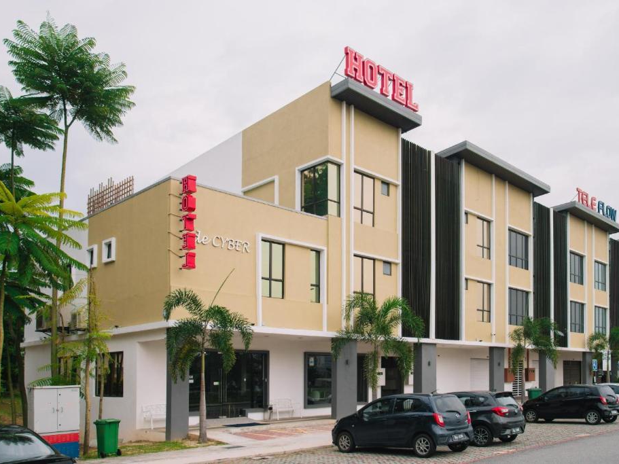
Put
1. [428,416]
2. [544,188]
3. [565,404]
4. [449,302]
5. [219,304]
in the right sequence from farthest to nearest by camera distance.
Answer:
[544,188], [449,302], [565,404], [219,304], [428,416]

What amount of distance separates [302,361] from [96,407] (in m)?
8.16

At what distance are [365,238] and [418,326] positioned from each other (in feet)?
13.8

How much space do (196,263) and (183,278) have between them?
681 mm

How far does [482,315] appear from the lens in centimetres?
3454

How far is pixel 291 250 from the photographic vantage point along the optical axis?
81.3 feet

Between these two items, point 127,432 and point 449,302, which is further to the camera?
point 449,302

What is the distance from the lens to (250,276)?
23.1m

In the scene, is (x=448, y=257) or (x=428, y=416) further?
(x=448, y=257)

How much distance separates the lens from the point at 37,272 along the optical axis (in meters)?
19.2

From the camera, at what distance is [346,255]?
26.6m

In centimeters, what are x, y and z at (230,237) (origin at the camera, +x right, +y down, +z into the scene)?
(-271, 19, 2264)

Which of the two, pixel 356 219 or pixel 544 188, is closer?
pixel 356 219

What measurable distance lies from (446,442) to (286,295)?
960 centimetres

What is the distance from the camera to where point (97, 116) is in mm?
24482

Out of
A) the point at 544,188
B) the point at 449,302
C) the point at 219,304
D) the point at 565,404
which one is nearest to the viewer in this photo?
the point at 219,304

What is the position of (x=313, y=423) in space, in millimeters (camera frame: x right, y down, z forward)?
(146, 6936, 24149)

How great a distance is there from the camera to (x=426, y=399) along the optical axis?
655 inches

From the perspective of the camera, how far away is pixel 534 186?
3856 centimetres

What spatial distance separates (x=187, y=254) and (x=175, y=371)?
367 cm

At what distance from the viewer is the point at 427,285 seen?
3048cm

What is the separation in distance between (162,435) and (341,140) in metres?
13.1

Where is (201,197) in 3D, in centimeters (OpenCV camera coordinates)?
(-356, -114, 2190)
